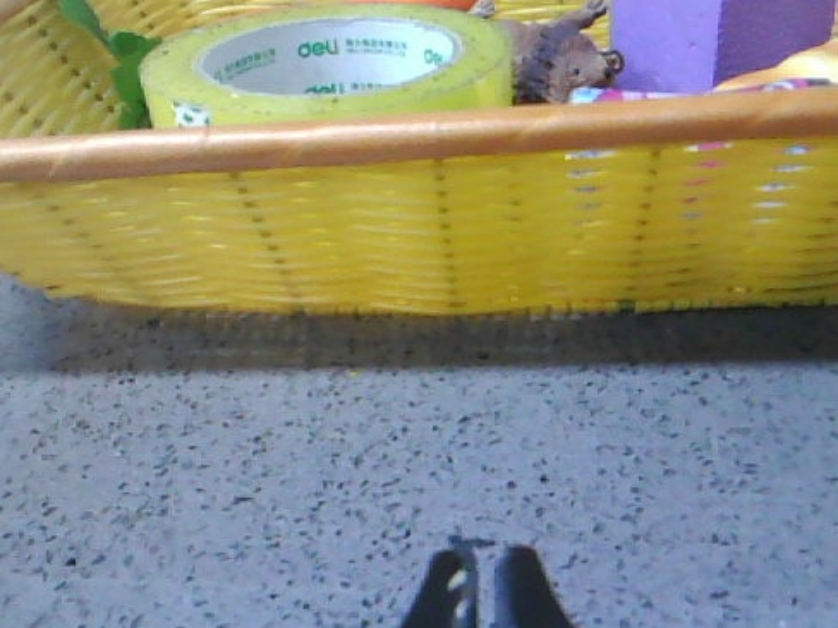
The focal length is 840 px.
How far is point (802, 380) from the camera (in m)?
0.212
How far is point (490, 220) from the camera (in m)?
0.194
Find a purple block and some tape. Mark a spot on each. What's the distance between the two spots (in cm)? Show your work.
Purple block: at (686, 38), depth ≈ 31.1 cm
Tape: at (308, 62), depth ≈ 29.6 cm
Offset in the image plane ≈ 13.7 cm
Depth offset = 31.1 − 29.6 = 1.5 cm
Total distance = √(offset in the image plane² + depth offset²) = √(13.7² + 1.5²) = 13.8 cm
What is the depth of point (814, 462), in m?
0.189
